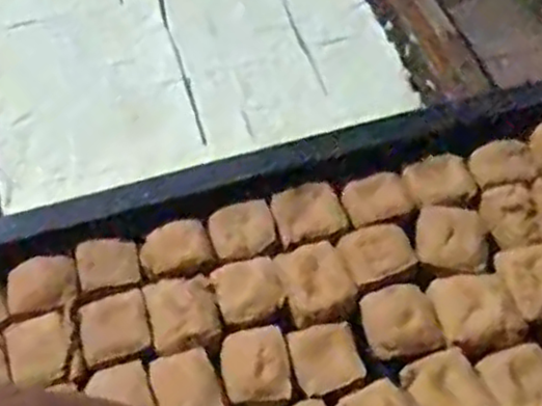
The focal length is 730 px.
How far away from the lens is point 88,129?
84.0 centimetres

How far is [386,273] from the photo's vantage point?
0.555 metres

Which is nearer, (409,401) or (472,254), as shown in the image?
(409,401)

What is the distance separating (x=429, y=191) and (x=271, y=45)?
1.360 feet

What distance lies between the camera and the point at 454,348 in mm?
537

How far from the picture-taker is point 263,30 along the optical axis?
3.104 ft

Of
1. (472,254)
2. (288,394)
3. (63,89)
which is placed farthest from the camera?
(63,89)

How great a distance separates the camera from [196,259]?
556mm

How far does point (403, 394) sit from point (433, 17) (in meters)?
0.598

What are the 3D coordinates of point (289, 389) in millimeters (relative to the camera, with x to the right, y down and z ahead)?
(11, 126, 514)

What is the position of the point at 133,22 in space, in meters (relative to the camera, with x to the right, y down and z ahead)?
(-0.180, -0.237, 0.933)

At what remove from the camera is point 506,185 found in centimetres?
60.4

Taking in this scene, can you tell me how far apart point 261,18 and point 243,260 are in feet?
1.579

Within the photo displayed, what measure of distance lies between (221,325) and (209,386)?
0.045 meters

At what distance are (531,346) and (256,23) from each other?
21.99 inches

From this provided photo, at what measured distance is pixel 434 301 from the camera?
1.801 ft

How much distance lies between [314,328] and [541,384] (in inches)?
6.10

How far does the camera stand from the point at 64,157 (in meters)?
0.814

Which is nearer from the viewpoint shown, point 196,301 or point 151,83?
point 196,301

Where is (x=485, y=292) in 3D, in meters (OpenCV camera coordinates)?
(0.152, 0.063, 0.556)

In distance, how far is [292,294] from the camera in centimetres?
54.4

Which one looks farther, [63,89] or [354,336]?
[63,89]

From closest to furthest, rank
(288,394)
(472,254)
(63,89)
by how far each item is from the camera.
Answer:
(288,394) < (472,254) < (63,89)
